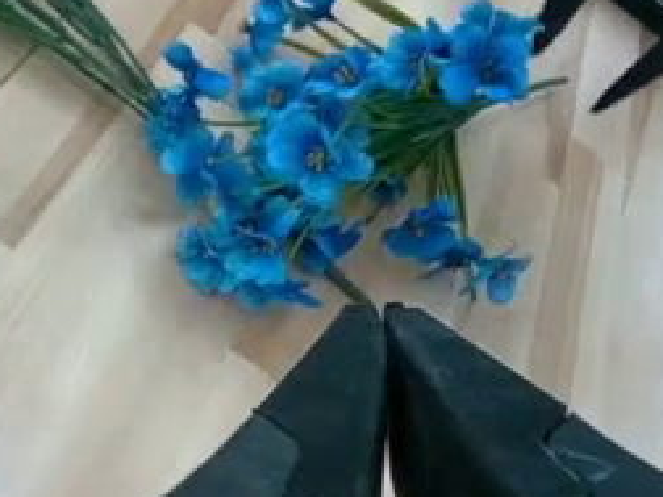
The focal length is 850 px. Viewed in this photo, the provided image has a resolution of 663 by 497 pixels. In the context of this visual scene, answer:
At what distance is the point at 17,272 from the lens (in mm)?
305

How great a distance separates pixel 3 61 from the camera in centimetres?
34.1

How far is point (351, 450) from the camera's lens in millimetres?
68

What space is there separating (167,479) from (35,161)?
132 millimetres

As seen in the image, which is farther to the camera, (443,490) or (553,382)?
(553,382)

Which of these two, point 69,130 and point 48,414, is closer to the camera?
point 48,414

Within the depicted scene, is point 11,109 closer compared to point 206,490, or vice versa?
point 206,490

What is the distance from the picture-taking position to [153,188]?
1.152 feet

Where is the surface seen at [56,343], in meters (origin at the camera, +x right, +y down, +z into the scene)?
(-0.097, 0.033, 0.301)

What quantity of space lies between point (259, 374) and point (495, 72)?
148 millimetres

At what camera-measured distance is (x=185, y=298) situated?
13.18 inches

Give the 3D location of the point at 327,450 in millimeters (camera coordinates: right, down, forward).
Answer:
(0, 16, 68)

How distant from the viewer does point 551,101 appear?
0.526 m

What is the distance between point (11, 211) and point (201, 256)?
73mm

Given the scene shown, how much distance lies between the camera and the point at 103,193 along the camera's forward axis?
0.337 metres

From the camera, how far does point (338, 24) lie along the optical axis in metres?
0.458

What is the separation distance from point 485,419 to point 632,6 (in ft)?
2.062

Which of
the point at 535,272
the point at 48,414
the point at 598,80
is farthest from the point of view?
the point at 598,80

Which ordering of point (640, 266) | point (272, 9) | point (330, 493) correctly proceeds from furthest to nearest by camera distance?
point (640, 266)
point (272, 9)
point (330, 493)

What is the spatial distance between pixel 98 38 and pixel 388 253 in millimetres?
162

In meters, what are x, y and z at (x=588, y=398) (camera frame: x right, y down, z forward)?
(0.124, 0.072, 0.421)

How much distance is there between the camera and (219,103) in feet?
1.272

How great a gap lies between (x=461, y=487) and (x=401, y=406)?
19mm
